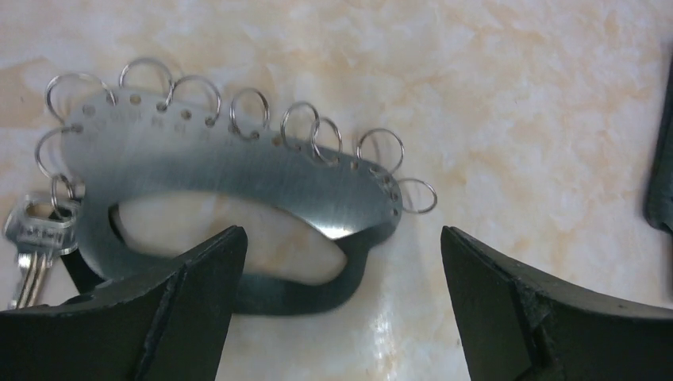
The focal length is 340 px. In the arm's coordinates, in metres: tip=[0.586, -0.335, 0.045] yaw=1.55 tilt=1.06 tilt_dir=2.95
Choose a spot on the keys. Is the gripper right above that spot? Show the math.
Keys: pixel (36, 238)
Spot straight below the gripper: (331, 236)
Gap right in the picture ≈ -0.118 m
Gap up in the picture ≈ -0.002 m
Picture right, in the arm's axes = (cos(yaw), sin(yaw)) = (cos(1.55), sin(1.55)) = (0.021, 1.000)
Picture up, in the arm's axes = (-sin(yaw), cos(yaw)) = (-1.000, 0.021)
Move = gap right × picture right + gap up × picture up = -0.118 × (0.021, 1.000) + (-0.002) × (-1.000, 0.021) = (0.000, -0.118) m
New position = tip + move = (0.586, -0.335) + (0.000, -0.118) = (0.586, -0.453) m
Distance to move = √(0.000² + (-0.118)²) = 0.118 m
Lined up (within 0.02 m)? 0.118 ≥ 0.02, so no
